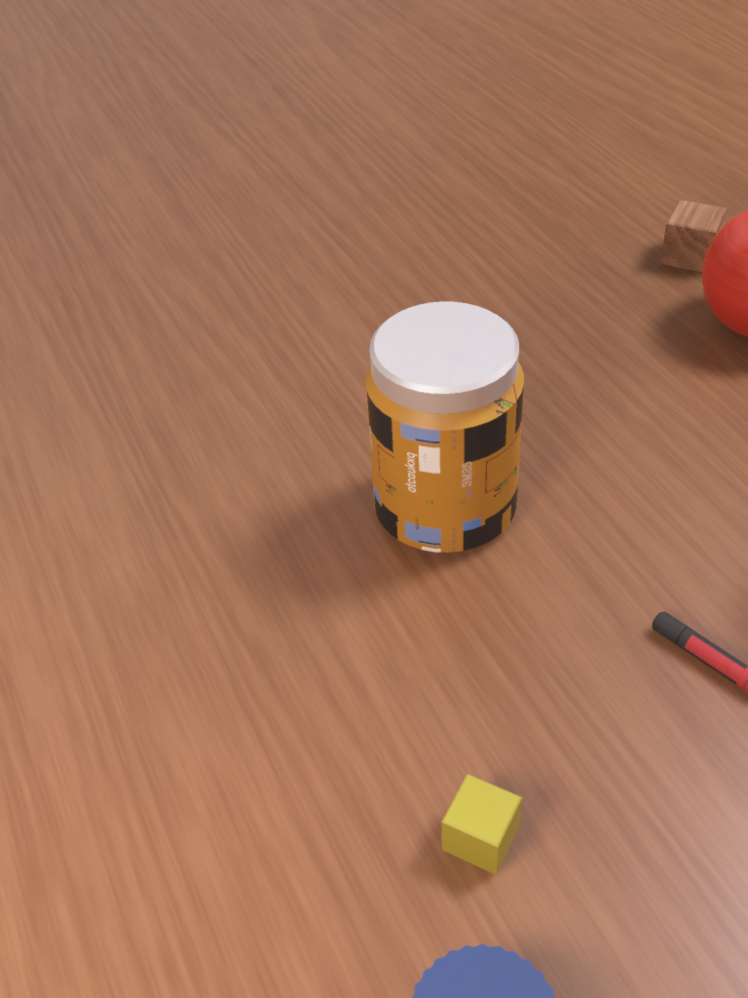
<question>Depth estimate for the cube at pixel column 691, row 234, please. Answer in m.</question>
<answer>0.680</answer>
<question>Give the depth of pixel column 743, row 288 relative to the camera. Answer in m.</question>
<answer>0.603</answer>
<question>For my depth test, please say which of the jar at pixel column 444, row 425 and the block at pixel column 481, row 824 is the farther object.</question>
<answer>jar</answer>
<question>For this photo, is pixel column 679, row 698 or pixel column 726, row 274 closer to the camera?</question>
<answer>pixel column 679, row 698</answer>
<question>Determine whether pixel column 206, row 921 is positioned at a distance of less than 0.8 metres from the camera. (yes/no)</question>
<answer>yes</answer>
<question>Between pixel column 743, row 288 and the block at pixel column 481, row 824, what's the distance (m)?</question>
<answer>0.346</answer>
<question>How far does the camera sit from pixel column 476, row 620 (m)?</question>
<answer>0.507</answer>
